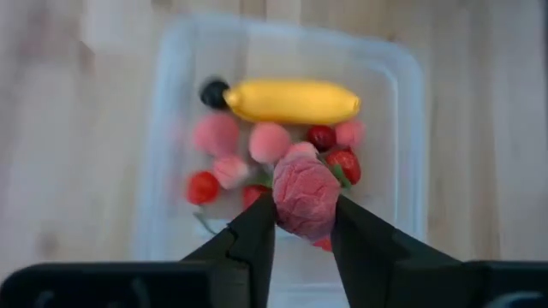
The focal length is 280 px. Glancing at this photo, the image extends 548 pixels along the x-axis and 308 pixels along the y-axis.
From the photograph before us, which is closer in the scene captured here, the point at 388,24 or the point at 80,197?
the point at 80,197

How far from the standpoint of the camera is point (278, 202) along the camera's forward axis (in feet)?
0.306

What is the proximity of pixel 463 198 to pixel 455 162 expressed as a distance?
3.4 cm

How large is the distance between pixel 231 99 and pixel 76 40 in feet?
0.457

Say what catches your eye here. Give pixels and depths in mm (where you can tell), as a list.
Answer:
- yellow banana (291, 101): 203 mm
- clear tupperware (413, 128)
- pink-red berry (306, 196): 93 mm

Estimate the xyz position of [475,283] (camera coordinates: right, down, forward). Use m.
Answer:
(0.027, 0.017, 0.038)

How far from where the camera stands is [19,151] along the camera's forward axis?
199 mm

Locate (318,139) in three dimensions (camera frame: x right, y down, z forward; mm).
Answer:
(33, -13, 217)

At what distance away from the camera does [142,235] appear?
0.207 m

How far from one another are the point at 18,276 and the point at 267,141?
0.165 metres

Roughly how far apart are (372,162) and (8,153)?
28.2 centimetres

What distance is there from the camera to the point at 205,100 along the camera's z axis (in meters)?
0.208

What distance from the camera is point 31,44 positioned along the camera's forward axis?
209 mm

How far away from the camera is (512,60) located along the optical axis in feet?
0.934

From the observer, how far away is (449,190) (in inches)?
10.08

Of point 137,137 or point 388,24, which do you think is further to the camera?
point 388,24

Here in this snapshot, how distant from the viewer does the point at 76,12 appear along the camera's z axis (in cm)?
21.7
